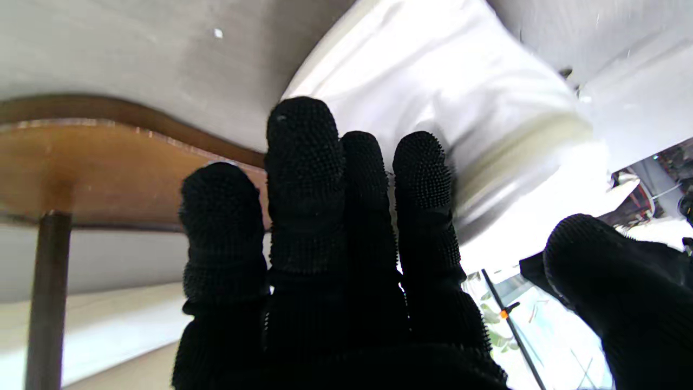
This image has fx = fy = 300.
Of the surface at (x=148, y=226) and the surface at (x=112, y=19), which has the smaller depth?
The surface at (x=112, y=19).
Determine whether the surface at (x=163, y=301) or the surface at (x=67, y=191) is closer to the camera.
The surface at (x=67, y=191).
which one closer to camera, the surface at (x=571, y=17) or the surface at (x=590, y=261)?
The surface at (x=590, y=261).
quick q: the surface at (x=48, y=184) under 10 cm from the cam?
No.
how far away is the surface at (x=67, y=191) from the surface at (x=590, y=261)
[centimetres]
~24.5 cm.
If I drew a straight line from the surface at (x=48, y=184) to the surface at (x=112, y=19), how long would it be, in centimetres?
~11.0 cm.
